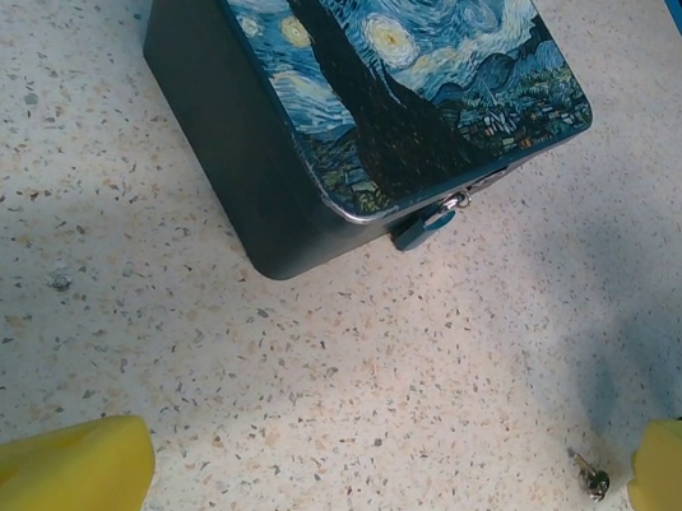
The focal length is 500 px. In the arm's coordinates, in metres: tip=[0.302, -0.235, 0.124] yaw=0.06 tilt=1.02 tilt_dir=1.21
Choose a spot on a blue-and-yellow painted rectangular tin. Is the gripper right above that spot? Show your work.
Blue-and-yellow painted rectangular tin: pixel (361, 71)
Spot straight below the gripper: (226, 459)
Offset right in the image ~ 0.008 m
Offset up in the image ~ 0.125 m
Image right, in the arm's axes = (cos(yaw), sin(yaw)) = (cos(0.06), sin(0.06)) = (0.998, 0.060)
Image up, in the arm's axes = (-sin(yaw), cos(yaw)) = (-0.060, 0.998)
Move = offset right * image right + offset up * image up = 0.008 * (0.998, 0.060) + 0.125 * (-0.060, 0.998) = (0.000, 0.125) m
Goal = tip + move = (0.302, -0.235) + (0.000, 0.125) = (0.302, -0.110) m
Length of the move = sqrt(0.000**2 + 0.125**2) = 0.125 m
Lined up (within 0.02 m)? 0.125 >= 0.02, so no
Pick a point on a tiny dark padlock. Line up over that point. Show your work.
Tiny dark padlock: pixel (427, 224)
Spot straight below the gripper: (226, 459)
Offset right in the image ~ 0.071 m
Offset up in the image ~ 0.104 m
Image right, in the arm's axes = (cos(yaw), sin(yaw)) = (cos(0.06), sin(0.06)) = (0.998, 0.060)
Image up, in the arm's axes = (-sin(yaw), cos(yaw)) = (-0.060, 0.998)
Move = offset right * image right + offset up * image up = 0.071 * (0.998, 0.060) + 0.104 * (-0.060, 0.998) = (0.065, 0.108) m
Goal = tip + move = (0.302, -0.235) + (0.065, 0.108) = (0.367, -0.127) m
Length of the move = sqrt(0.065**2 + 0.108**2) = 0.126 m
Lined up to begin with (within 0.02 m)? 0.126 >= 0.02, so no
